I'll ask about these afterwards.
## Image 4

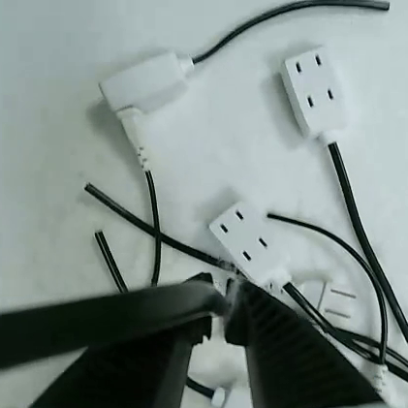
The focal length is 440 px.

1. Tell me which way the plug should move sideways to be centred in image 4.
left
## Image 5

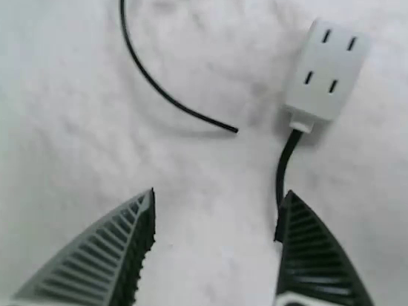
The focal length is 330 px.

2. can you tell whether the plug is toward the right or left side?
right
